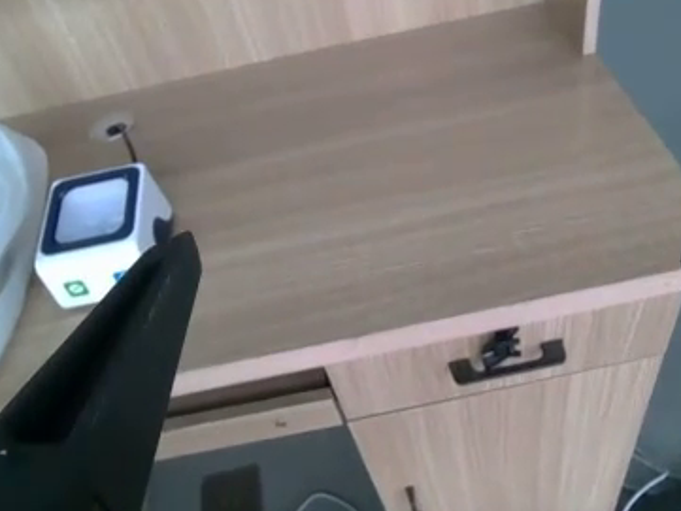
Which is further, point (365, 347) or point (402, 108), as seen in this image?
point (402, 108)

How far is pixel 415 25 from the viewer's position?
2.610 ft

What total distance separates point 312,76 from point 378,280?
0.334m

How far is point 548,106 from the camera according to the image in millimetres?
650

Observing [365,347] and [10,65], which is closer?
[365,347]

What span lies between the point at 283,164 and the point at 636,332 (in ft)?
1.294

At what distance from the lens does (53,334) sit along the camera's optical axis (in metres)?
0.577

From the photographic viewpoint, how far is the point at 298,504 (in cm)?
107.4

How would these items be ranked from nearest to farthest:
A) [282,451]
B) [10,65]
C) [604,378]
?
[604,378] → [10,65] → [282,451]

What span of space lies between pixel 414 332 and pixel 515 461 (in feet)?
1.158

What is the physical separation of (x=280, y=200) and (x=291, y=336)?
0.168 meters

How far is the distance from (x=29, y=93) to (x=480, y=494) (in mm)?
791

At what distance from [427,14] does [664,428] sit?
85.6cm

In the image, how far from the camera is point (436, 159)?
2.059 feet

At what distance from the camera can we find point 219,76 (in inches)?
31.58

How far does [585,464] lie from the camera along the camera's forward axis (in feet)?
2.565

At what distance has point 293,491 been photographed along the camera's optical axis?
1090 millimetres

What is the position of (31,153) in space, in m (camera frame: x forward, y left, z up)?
(0.665, 0.318, 0.104)

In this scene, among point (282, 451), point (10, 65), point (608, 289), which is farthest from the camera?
point (282, 451)

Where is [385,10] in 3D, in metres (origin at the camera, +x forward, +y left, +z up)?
(0.776, -0.056, 0.303)

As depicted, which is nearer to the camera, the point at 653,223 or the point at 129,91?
the point at 653,223

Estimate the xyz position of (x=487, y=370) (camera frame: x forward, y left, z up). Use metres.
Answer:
(0.576, -0.139, -0.110)

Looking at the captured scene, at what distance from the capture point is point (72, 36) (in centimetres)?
77.3
